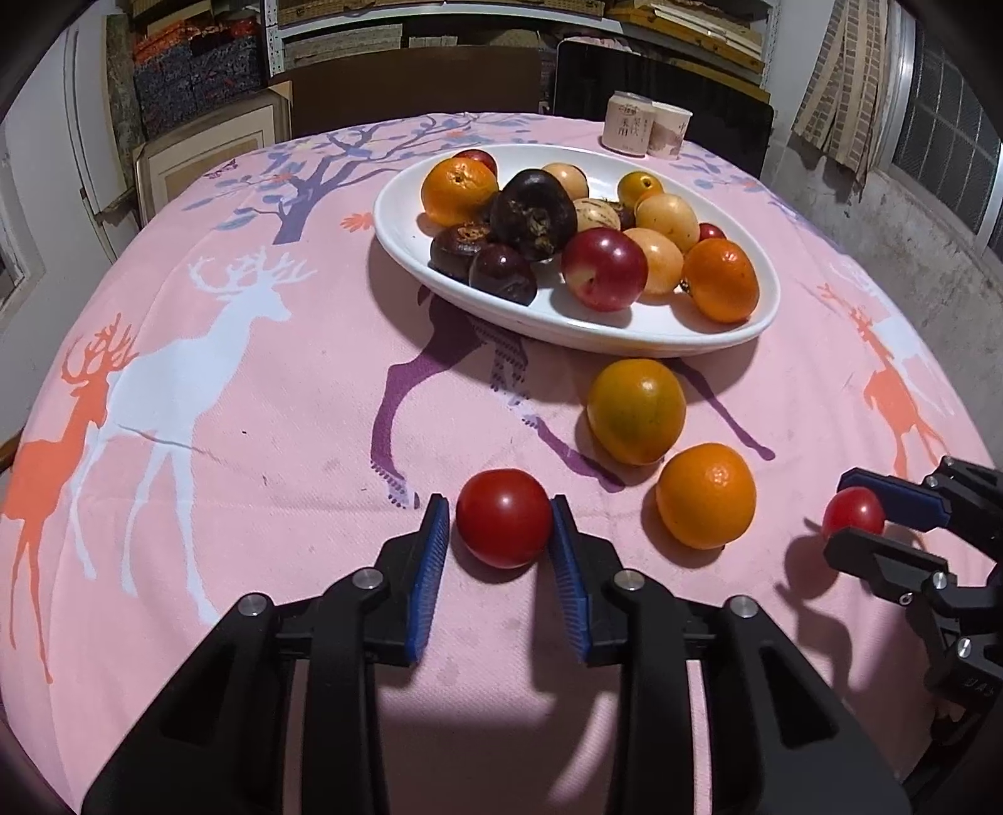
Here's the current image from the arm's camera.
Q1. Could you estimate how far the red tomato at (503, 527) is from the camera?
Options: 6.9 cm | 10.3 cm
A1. 10.3 cm

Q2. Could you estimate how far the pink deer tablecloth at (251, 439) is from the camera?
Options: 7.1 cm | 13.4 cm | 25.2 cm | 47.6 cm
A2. 13.4 cm

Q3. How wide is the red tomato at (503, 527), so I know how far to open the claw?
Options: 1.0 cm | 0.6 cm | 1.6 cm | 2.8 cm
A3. 2.8 cm

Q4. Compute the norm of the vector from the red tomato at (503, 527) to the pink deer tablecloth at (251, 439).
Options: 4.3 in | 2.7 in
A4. 4.3 in

